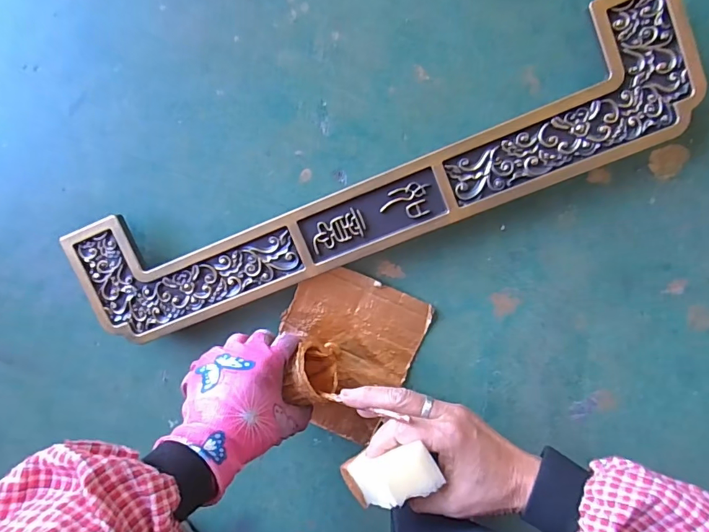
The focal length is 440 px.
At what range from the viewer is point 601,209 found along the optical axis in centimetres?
40.5

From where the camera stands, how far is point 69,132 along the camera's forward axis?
46.0 cm

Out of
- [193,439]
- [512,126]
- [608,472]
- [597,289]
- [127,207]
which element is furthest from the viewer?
[127,207]

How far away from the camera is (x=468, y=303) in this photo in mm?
436

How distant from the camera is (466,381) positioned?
452 mm

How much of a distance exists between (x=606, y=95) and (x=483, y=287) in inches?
7.82

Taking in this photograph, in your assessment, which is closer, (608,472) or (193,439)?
(608,472)

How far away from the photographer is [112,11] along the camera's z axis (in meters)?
0.431

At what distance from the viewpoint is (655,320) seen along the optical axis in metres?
0.416

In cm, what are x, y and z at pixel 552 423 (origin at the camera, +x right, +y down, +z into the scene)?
(20.3, 16.1, 44.2)

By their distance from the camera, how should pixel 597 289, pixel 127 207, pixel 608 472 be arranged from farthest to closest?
pixel 127 207
pixel 597 289
pixel 608 472

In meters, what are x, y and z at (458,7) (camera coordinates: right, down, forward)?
(0.095, -0.235, 0.389)

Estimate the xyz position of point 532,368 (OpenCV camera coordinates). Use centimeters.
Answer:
(18.1, 10.3, 43.6)

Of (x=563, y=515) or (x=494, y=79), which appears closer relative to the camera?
(x=563, y=515)

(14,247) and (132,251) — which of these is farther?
(14,247)

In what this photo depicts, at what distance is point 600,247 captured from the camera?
0.411 meters

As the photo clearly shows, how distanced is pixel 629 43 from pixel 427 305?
11.24 inches

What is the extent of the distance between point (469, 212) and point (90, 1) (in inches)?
16.60

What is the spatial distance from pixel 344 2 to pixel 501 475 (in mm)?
419

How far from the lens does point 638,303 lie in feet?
1.365

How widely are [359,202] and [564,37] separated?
0.236 metres

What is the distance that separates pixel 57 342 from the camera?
50.0 centimetres
